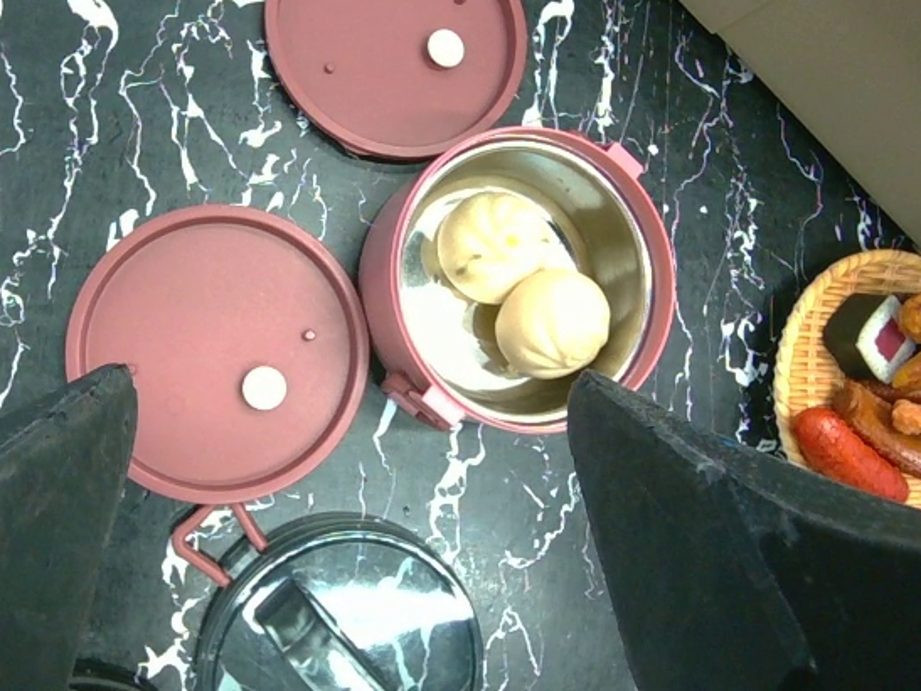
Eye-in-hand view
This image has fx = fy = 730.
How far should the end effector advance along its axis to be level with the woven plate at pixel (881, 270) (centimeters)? 21.5
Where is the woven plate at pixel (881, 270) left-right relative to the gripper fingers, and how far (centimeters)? 32.5 right
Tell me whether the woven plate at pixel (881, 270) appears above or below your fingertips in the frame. above
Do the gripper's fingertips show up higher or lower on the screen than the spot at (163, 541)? higher
